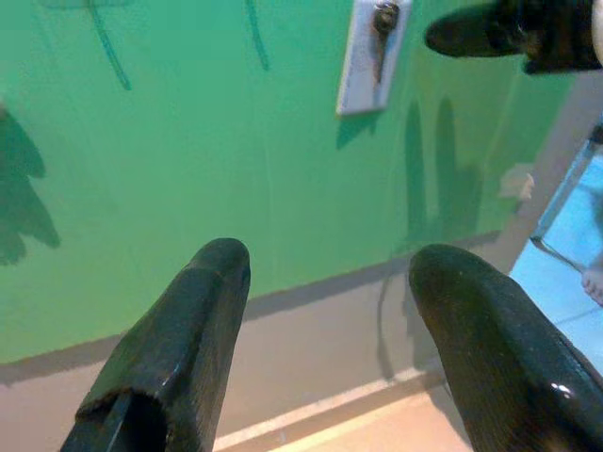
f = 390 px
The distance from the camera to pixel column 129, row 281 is 33 centimetres.
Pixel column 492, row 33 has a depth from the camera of 21 centimetres.
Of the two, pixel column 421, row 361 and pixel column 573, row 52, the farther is pixel column 421, row 361.
